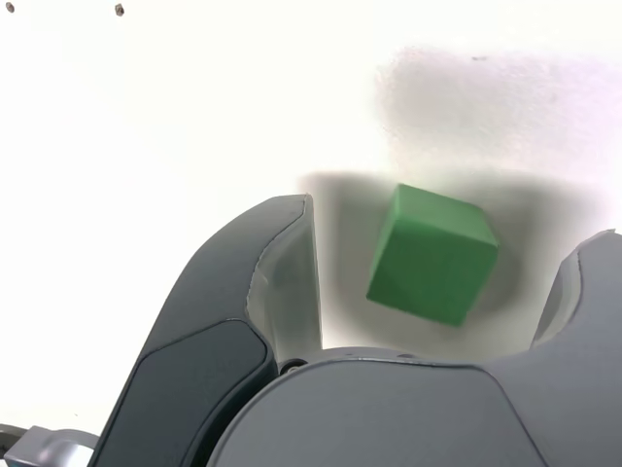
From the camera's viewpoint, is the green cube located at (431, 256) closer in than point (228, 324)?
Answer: No
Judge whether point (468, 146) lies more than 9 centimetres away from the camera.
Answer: Yes
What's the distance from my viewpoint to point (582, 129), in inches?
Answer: Approx. 5.9 inches
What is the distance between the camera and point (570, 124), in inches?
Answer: Approx. 5.8 inches
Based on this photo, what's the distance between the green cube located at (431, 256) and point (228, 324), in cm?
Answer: Approx. 9.3 centimetres
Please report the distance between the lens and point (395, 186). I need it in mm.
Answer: Approx. 175 millimetres
